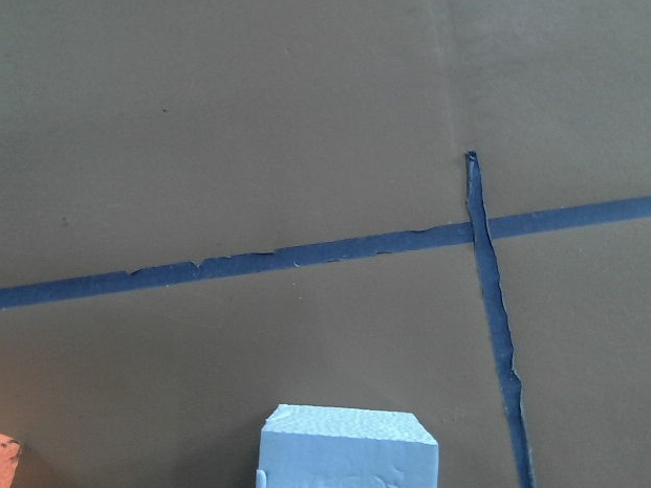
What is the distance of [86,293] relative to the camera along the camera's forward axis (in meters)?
0.230

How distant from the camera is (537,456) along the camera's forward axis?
21.3cm

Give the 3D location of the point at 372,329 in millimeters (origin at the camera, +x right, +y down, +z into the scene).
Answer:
(22, 39, 223)

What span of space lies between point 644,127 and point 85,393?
11.52 inches

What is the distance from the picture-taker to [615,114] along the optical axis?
0.236m

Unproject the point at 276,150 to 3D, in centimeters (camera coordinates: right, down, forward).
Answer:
(-2.4, -4.6, 23.8)

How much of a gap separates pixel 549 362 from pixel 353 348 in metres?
0.089

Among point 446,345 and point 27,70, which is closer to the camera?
point 446,345

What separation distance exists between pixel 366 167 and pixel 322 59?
6.0 centimetres

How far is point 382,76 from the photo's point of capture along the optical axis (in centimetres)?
24.2

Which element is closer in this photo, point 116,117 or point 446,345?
point 446,345

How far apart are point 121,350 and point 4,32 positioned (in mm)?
175

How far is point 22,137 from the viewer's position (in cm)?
24.2

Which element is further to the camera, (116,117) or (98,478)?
(116,117)

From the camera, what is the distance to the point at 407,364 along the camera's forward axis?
22.1cm

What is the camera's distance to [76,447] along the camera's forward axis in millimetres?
219

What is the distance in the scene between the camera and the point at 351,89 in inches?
9.50

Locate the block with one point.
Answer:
(347,457)
